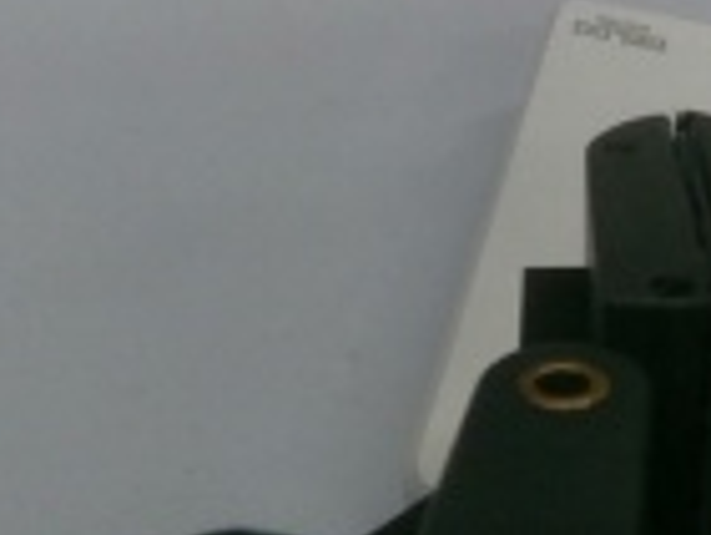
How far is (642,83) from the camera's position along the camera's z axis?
0.161 metres

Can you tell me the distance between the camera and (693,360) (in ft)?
0.252

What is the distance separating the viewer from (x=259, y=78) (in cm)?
19.7

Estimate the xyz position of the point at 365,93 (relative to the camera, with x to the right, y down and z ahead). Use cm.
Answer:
(0.2, -3.1, 19.4)

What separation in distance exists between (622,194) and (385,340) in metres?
0.081

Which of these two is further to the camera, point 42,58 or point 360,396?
point 42,58

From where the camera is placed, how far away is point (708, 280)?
0.259 feet

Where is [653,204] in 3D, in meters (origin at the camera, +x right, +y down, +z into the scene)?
(0.025, -0.005, 0.088)

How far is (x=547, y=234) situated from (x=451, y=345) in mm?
23

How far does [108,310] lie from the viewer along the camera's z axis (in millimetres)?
174

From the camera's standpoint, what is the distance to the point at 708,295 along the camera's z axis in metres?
0.077

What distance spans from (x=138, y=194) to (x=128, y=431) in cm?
4.1

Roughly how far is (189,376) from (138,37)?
0.069m

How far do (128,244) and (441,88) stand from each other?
0.192 feet

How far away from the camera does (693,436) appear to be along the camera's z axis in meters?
0.078

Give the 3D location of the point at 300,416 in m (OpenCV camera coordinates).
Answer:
(-0.007, 0.021, 0.162)

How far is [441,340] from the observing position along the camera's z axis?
167mm

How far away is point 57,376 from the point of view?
0.169 meters

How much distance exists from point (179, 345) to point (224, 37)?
0.062 meters
